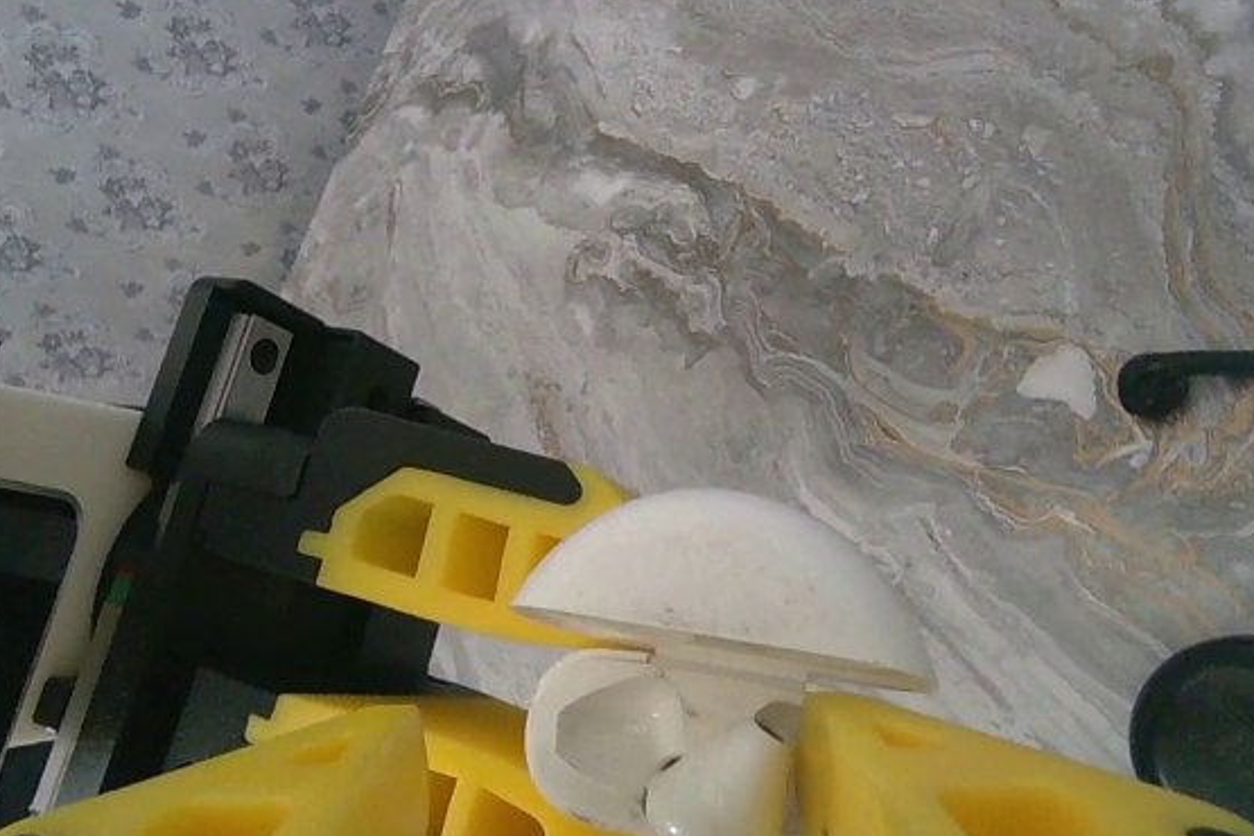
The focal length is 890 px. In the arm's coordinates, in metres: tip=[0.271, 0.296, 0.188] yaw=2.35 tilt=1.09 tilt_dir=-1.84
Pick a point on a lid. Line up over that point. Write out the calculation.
Lid: pixel (719, 575)
Going straight down, the gripper lands at: (614, 741)
Offset right in the picture ≈ 0.015 m
Offset up in the picture ≈ 0.015 m
Picture right, in the arm's axes = (cos(yaw), sin(yaw)) = (cos(2.35), sin(2.35)) = (-0.703, 0.711)
Picture up, in the arm's axes = (-sin(yaw), cos(yaw)) = (-0.711, -0.703)
Move = offset right × picture right + offset up × picture up = 0.015 × (-0.703, 0.711) + 0.015 × (-0.711, -0.703) = (-0.021, 0.000) m
Target = tip + move = (0.271, 0.296) + (-0.021, 0.000) = (0.250, 0.296) m
Distance to move = √((-0.021)² + 0.000²) = 0.021 m
Lined up to begin with (within 0.02 m)? 0.021 ≥ 0.02, so no
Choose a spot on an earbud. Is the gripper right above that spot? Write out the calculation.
Earbud: pixel (1151, 378)
Going straight down, the gripper lands at: (614, 741)
Offset right in the picture ≈ 0.032 m
Offset up in the picture ≈ 0.088 m
Picture right, in the arm's axes = (cos(yaw), sin(yaw)) = (cos(2.35), sin(2.35)) = (-0.703, 0.711)
Picture up, in the arm's axes = (-sin(yaw), cos(yaw)) = (-0.711, -0.703)
Move = offset right × picture right + offset up × picture up = 0.032 × (-0.703, 0.711) + 0.088 × (-0.711, -0.703) = (-0.085, -0.039) m
Target = tip + move = (0.271, 0.296) + (-0.085, -0.039) = (0.186, 0.257) m
Distance to move = √((-0.085)² + (-0.039)²) = 0.094 m
Lined up (within 0.02 m)? 0.094 ≥ 0.02, so no
